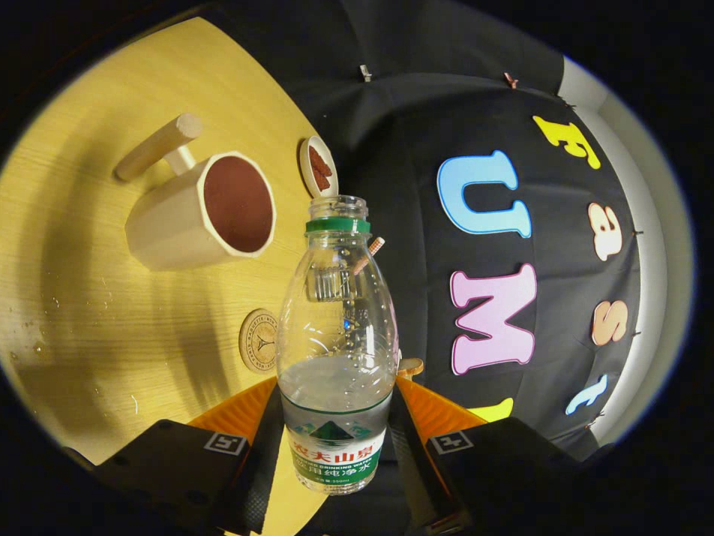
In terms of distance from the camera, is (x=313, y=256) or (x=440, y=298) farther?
(x=440, y=298)

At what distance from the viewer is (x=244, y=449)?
5.6 cm

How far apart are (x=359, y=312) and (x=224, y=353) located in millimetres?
211

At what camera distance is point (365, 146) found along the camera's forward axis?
0.733 meters

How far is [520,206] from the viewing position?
1.997 feet

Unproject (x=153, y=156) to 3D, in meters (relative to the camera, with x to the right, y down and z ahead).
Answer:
(-0.145, -0.097, 0.113)

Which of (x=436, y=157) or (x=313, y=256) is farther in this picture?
(x=436, y=157)

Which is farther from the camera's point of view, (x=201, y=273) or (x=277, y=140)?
(x=277, y=140)

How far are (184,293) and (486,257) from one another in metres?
0.694

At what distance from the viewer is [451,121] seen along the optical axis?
657mm

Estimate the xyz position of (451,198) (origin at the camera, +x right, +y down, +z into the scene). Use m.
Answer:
(0.279, -0.233, 0.657)

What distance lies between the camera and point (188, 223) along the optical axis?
0.125m

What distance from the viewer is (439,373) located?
25.53 inches

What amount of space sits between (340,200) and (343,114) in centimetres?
87.8

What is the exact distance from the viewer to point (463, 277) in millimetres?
644

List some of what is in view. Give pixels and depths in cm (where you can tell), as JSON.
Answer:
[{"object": "wooden table", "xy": [77, 283]}, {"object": "small oval dish", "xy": [319, 167], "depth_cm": 56.2}, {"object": "coaster", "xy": [258, 341], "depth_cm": 28.5}, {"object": "bottle", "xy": [337, 350], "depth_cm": 9.9}, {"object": "cup", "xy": [200, 212], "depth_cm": 12.3}]

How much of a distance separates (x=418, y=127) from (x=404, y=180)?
24.8 cm

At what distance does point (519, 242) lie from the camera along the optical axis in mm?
610
